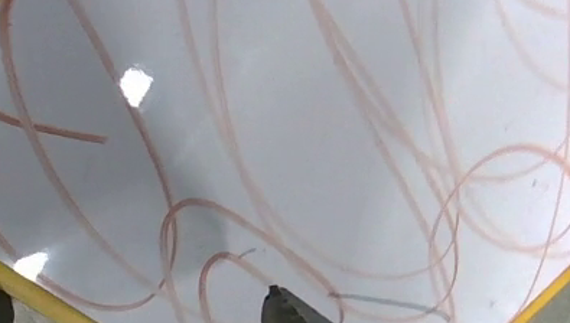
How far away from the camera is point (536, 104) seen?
0.201 metres

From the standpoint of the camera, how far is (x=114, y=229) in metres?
0.147

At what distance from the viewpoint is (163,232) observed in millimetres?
153

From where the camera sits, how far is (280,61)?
0.152 meters

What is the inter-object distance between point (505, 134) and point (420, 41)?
0.048 meters

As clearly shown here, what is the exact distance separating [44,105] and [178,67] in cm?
3.1

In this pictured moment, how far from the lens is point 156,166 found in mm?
146

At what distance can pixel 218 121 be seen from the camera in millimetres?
149

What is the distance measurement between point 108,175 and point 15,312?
0.043 m

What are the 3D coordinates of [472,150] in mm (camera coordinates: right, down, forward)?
(53, -3, 196)

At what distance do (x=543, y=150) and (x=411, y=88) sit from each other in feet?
0.198

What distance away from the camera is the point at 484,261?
0.221 m

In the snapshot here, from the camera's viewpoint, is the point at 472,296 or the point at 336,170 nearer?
the point at 336,170

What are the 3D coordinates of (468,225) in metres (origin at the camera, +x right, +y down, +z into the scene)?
(0.056, 0.021, 0.209)

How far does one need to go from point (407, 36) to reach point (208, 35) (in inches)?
2.13

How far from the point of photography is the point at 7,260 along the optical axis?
0.447 feet

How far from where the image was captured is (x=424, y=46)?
0.172m

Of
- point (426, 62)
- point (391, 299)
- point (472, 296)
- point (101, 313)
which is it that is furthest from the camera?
point (472, 296)

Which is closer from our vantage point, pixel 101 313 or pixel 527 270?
pixel 101 313

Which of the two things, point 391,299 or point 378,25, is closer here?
point 378,25

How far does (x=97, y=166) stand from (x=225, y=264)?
0.154 ft

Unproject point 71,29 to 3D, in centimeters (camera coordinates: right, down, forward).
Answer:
(-4.4, -2.7, 12.6)

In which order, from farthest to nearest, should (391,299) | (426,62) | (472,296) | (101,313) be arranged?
(472,296) → (391,299) → (426,62) → (101,313)
